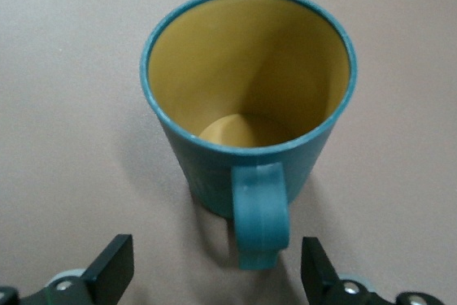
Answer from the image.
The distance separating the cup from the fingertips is 103 mm.
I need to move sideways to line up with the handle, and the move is 18 mm right.
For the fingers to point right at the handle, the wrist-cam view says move up.
